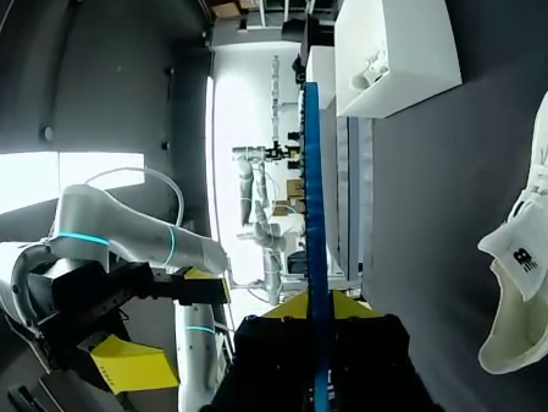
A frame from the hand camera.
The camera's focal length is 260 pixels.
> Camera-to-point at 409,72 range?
0.30m
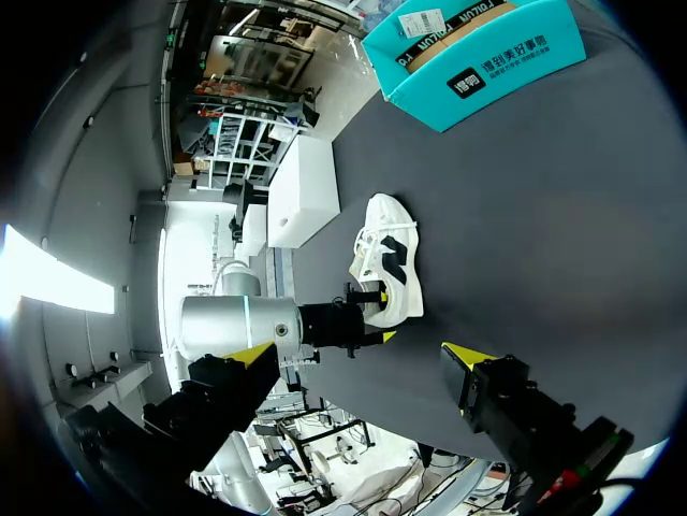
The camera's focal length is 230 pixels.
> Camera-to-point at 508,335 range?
0.29m
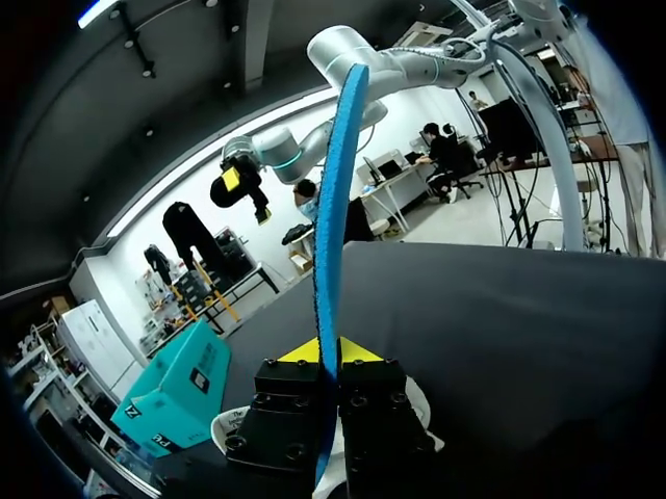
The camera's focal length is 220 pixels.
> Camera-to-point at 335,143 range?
0.07m
